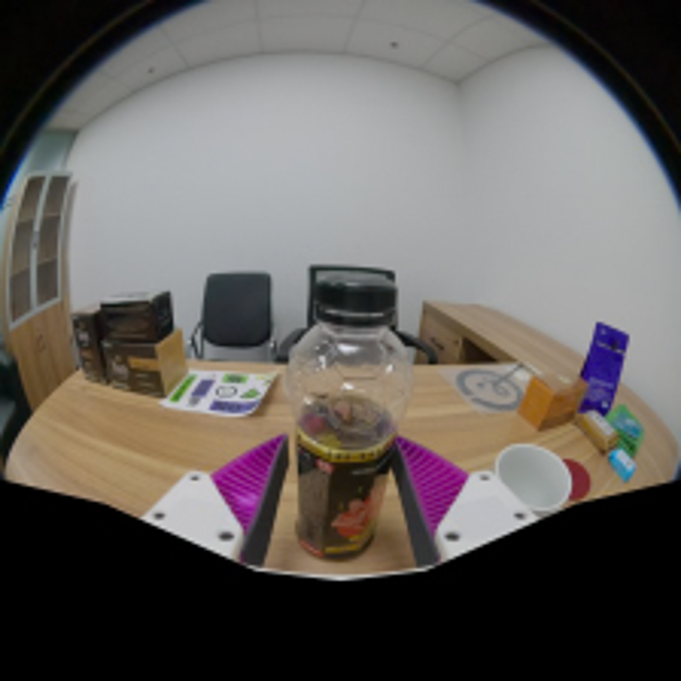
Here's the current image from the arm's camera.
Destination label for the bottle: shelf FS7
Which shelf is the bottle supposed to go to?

Shelf FS7

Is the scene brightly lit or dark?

Bright

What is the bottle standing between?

The bottle is between the two purple gripper fingers.

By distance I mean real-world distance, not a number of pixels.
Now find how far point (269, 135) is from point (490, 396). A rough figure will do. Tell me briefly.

They're about 172 cm apart.

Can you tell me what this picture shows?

A gripper with purple fingers is positioned around a dark-capped plastic bottle on a wooden desk, with boxes, a white cup, chairs and a cabinet in the room.

